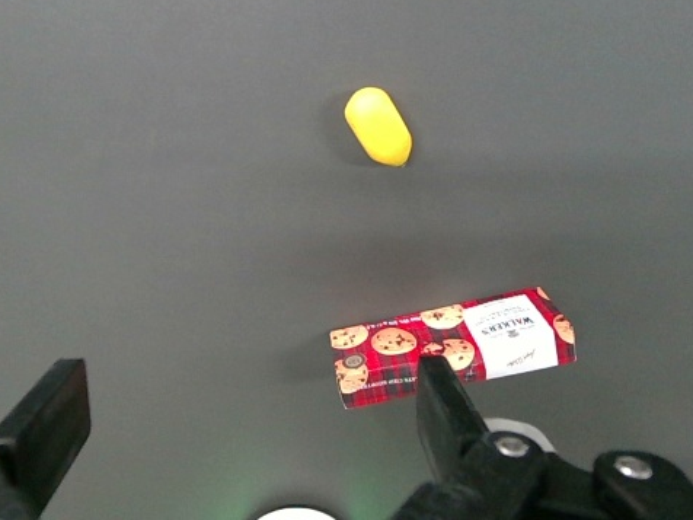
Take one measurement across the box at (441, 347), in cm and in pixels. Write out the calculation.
Physical size ≈ 25.9 cm
Edges: (335, 369), (568, 321)
Apparent size = √((568 - 335)² + (369 - 321)²) = 238 px
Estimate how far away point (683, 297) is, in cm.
62.5
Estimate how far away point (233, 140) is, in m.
0.58
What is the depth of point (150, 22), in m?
0.55
